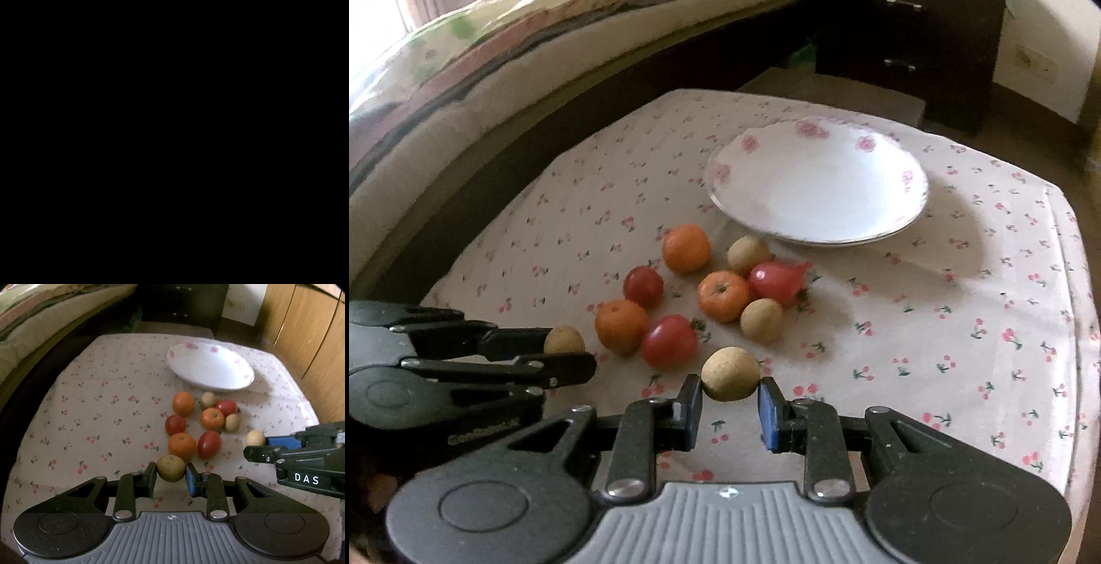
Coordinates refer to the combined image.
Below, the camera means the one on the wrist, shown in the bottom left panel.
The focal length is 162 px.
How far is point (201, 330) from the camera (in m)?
0.503
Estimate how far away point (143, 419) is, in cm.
23.1
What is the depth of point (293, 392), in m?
0.320
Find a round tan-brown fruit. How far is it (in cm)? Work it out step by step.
Location: (171, 468)
Edges: (166, 481), (175, 455)
Size in the image = √((175 − 166)² + (481 − 455)²) = 28 px
Real size ≈ 2.6 cm
Depth = focal length × real size ÷ size in the image = 162 × 2.6 ÷ 28 = 15.0 cm
